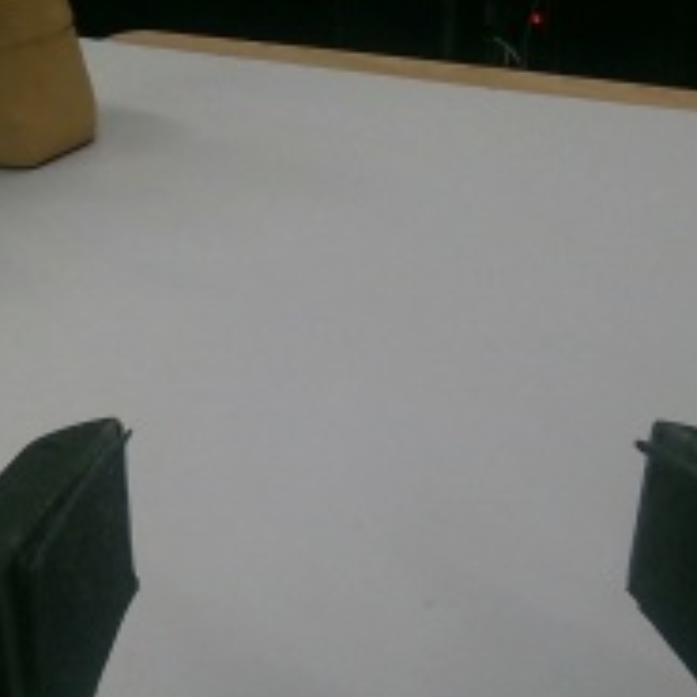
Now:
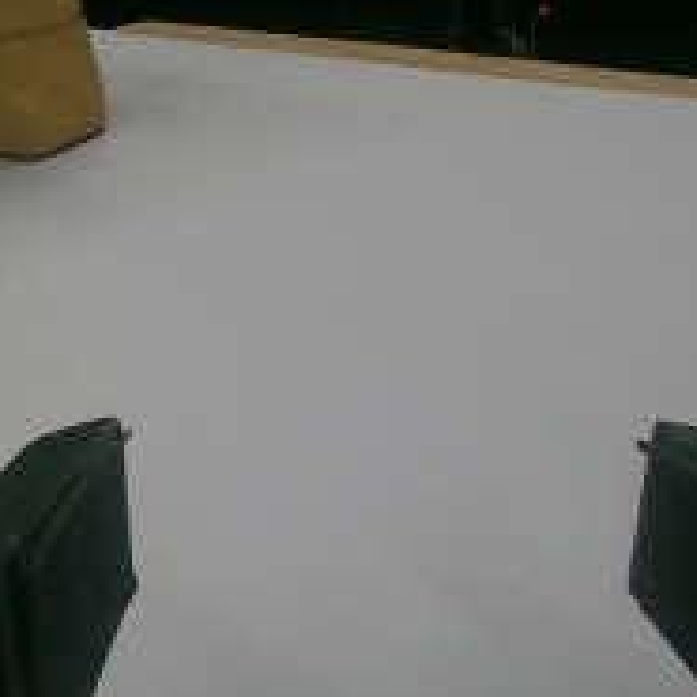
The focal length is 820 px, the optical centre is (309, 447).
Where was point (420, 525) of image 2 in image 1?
[408, 533]
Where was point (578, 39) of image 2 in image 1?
[570, 49]
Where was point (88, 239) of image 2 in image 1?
[80, 248]
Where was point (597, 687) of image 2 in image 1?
[584, 695]
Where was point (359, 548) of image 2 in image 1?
[348, 556]
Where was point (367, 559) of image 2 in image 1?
[356, 567]
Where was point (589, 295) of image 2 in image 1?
[578, 304]
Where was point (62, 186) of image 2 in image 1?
[54, 195]
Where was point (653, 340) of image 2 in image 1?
[642, 349]
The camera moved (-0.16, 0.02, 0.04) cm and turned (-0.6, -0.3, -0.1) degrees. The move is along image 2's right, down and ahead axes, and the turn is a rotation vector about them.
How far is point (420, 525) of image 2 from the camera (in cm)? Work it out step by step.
In image 1: (408, 533)
Lens distortion: small
Without the rotation = (408, 533) rotated by (0.6, 0.3, 0.1) degrees = (412, 525)
Parallax in x = 412 − 420 = -8 px, too small to triangulate
Depth by eye ≈ 19.9 cm
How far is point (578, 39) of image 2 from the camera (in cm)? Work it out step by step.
In image 1: (570, 49)
Lens distortion: small
Without the rotation = (570, 49) rotated by (0.6, 0.3, 0.1) degrees = (577, 38)
Parallax in x = 577 − 578 = -1 px, too small to triangulate
Depth by eye ≈ 171.8 cm
